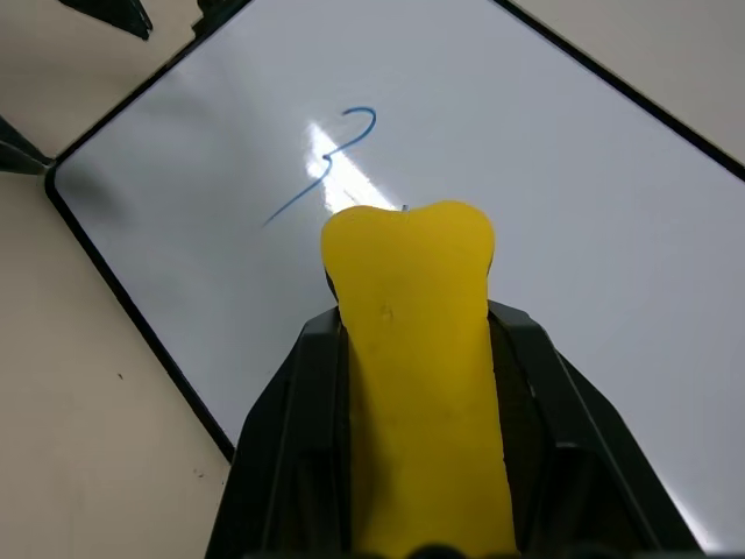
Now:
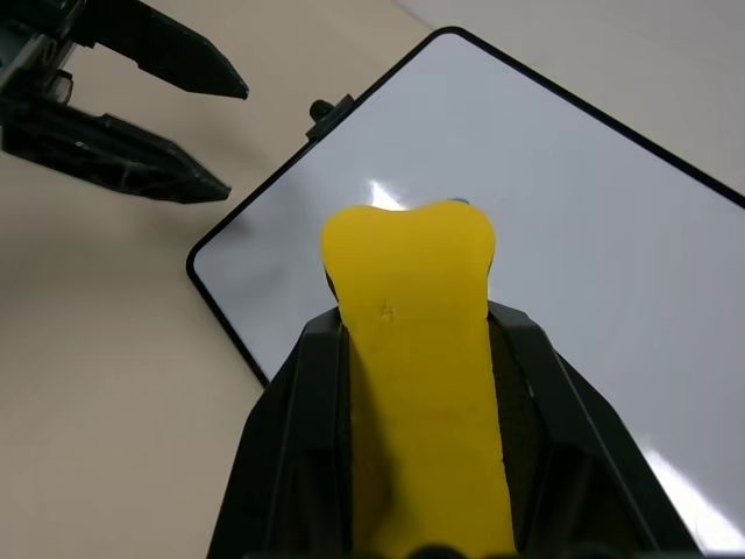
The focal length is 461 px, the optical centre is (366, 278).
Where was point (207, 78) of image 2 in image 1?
out of view
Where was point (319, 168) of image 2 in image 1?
[209, 68]
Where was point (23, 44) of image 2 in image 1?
out of view
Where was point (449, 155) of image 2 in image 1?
[359, 56]
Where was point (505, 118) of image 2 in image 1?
[423, 15]
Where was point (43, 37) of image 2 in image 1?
out of view
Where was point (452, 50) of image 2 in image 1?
out of view
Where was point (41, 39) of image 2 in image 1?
out of view
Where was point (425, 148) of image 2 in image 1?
[332, 47]
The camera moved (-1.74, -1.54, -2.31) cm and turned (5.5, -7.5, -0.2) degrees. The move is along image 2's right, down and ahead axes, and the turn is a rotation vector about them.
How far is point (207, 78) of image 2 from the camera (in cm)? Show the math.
In image 1: out of view, so can't triangulate
Depth by eye ≈ 21.6 cm
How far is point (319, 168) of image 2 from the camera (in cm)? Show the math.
In image 1: (209, 68)
Lens distortion: small
Without the rotation = (209, 68) rotated by (-5.5, 7.5, 0.2) degrees = (279, 125)
Parallax in y = 125 - 168 = -43 px
Pixels from centre = 125 - 278 = -153 px
Depth = (focal length * move down - pixels from centre * move ahead) / parallax = (461 * (-1.54) - (-153) * (-2.31)) / (-43) = (-709.94 - 353.43) / (-43) = -1063.37 / (-43) = 24.7 cm
